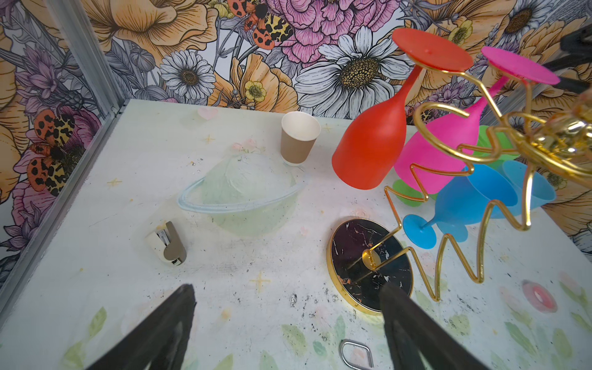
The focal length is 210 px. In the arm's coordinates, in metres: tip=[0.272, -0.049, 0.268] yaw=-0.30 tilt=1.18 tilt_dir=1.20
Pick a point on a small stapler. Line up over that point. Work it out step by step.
Small stapler: pixel (163, 240)
Spot straight below the gripper: (254, 345)
Error right in the picture ≈ -0.153 m
Error up in the picture ≈ 0.119 m
Picture right, in the arm's axes = (cos(yaw), sin(yaw)) = (cos(-0.30), sin(-0.30)) = (0.955, -0.296)
Picture up, in the arm's axes = (-sin(yaw), cos(yaw)) = (0.296, 0.955)
Move = error right · picture right + error up · picture up = -0.153 · (0.955, -0.296) + 0.119 · (0.296, 0.955) = (-0.111, 0.159) m
Target = tip + move = (0.272, -0.049) + (-0.111, 0.159) = (0.161, 0.110) m
Distance to move = √((-0.111)² + 0.159²) = 0.194 m
Lined up before the move (within 0.02 m)? 0.194 ≥ 0.02, so no
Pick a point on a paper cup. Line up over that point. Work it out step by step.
Paper cup: pixel (301, 126)
Spot straight below the gripper: (254, 345)
Error right in the picture ≈ 0.062 m
Error up in the picture ≈ 0.358 m
Picture right, in the arm's axes = (cos(yaw), sin(yaw)) = (cos(-0.30), sin(-0.30)) = (0.955, -0.296)
Picture up, in the arm's axes = (-sin(yaw), cos(yaw)) = (0.296, 0.955)
Move = error right · picture right + error up · picture up = 0.062 · (0.955, -0.296) + 0.358 · (0.296, 0.955) = (0.165, 0.324) m
Target = tip + move = (0.272, -0.049) + (0.165, 0.324) = (0.437, 0.275) m
Distance to move = √(0.165² + 0.324²) = 0.364 m
Lined up before the move (within 0.02 m)? 0.364 ≥ 0.02, so no
